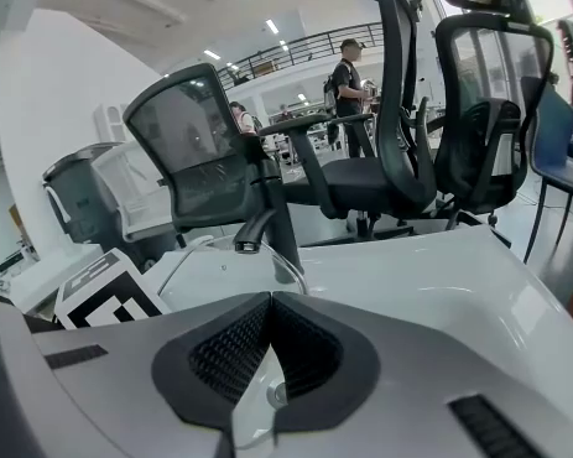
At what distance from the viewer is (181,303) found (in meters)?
0.293

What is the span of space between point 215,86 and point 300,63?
19.477ft

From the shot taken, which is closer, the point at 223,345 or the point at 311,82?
the point at 223,345

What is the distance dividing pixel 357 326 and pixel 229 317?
0.055 meters

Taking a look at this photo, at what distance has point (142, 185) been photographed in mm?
856

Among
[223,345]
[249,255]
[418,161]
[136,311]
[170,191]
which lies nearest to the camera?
[223,345]

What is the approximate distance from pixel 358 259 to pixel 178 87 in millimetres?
689

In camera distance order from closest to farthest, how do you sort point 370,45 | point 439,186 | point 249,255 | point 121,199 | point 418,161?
point 249,255 < point 418,161 < point 439,186 < point 121,199 < point 370,45

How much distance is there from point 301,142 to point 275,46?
6.204 meters

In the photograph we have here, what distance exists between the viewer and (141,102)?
17.67 inches

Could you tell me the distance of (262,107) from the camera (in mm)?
4943

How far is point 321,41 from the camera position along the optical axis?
12.382 feet

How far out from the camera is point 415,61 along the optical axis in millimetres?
503

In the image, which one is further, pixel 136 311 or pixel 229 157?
pixel 229 157

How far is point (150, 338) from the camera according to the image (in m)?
0.056

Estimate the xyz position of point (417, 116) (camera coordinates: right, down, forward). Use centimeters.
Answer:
(44.1, -34.9, 47.6)

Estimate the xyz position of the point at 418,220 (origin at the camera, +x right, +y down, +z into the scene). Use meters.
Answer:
(0.800, -0.027, 1.008)

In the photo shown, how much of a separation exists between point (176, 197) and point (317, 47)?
245.00 inches

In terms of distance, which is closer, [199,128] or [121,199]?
[199,128]

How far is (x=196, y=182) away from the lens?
29.11 inches

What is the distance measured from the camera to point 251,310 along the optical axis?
9.0cm

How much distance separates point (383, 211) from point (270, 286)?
0.443 meters

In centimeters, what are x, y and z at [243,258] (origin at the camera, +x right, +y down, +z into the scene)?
(-8.5, 5.9, 36.6)
